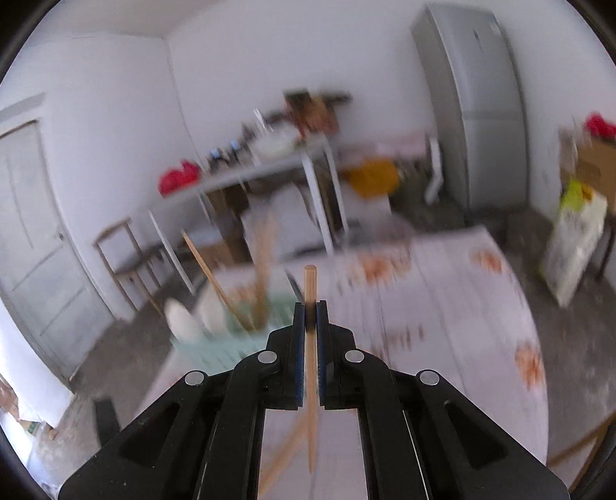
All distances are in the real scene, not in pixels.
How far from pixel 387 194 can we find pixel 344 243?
555 millimetres

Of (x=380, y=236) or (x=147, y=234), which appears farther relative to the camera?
(x=147, y=234)

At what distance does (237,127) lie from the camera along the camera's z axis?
6.931 feet

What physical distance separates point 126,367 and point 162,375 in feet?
3.802

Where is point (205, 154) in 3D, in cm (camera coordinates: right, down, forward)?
(-115.4, -107.0, 235.4)

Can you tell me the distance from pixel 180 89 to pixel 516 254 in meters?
3.436

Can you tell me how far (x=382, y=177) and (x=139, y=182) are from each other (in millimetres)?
2097

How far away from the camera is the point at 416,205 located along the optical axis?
1.801 metres

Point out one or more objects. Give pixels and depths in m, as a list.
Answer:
- blurred holder (214,346): 0.242 m

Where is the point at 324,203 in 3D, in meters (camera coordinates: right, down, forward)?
(0.121, -0.337, 1.719)

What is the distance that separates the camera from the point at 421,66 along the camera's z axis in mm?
1431

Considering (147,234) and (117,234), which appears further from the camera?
(147,234)

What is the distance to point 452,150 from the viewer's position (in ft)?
4.887

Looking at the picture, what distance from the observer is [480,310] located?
12.54 inches

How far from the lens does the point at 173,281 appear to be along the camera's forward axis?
186.8cm

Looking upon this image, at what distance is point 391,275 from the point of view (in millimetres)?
474

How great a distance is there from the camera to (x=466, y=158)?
1.286 m

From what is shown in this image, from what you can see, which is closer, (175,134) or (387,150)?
(387,150)
